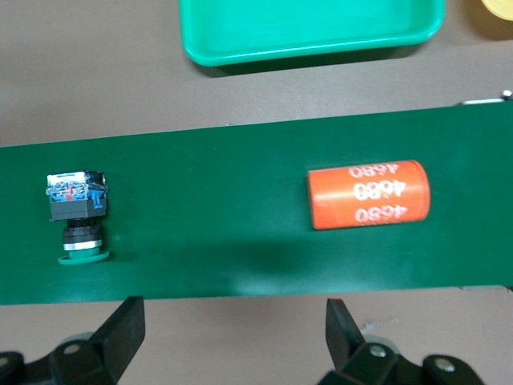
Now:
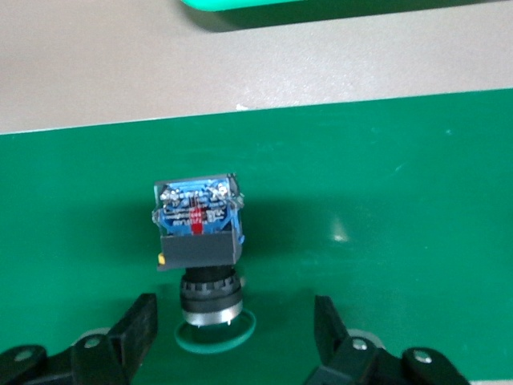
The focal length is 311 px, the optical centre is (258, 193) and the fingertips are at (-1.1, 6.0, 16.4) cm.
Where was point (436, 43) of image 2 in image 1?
[355, 84]
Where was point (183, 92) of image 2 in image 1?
[192, 115]
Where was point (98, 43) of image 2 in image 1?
[138, 84]
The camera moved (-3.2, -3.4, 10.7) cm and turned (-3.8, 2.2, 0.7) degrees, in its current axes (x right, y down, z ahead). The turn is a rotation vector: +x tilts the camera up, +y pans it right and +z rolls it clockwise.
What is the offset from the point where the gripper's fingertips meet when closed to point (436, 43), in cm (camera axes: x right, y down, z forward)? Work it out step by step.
Match in image 1: (355, 84)
Lens distortion: small
Without the rotation = (355, 84) rotated by (3.8, -2.2, -0.7) degrees = (343, 60)
Parallax in x = 343 - 436 = -93 px
Pixels from centre = 343 - 258 = 85 px
Depth = (focal length · move right - pixels from centre · move ahead) / parallax = (311 · (-3.2) - 85 · 10.7) / (-93) = (-995.2 - 909.5) / (-93) = -1904.7 / (-93) = 20.5 cm
Right of the camera ≈ 11.9 cm
Down from the camera ≈ -10.0 cm
From the fingertips = (right, down, depth) - fingertips = (11.9, -10.0, 20.5) - (-1.1, 6.0, 16.4) = (13.0, -16.0, 4.1) cm
Would closing now pinch that exact spot? no
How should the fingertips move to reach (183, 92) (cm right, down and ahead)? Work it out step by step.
Match in image 1: (192, 115)
Lens distortion: small
Without the rotation = (192, 115) rotated by (3.8, -2.2, -0.7) degrees = (177, 93)
Parallax in x = 177 - 183 = -6 px, too small to triangulate
Estimated depth ≈ 22.1 cm
Right of the camera = (x - centre x) · depth / focal length = (183 - 258) · 22.1 / 311 = -5.3 cm
Down from the camera = (y - centre y) · depth / focal length = (92 - 193) · 22.1 / 311 = -7.2 cm
From the fingertips = (right, down, depth) - fingertips = (-5.3, -7.2, 22.1) - (-1.1, 6.0, 16.4) = (-4.2, -13.2, 5.7) cm
Would closing now pinch that exact spot? no
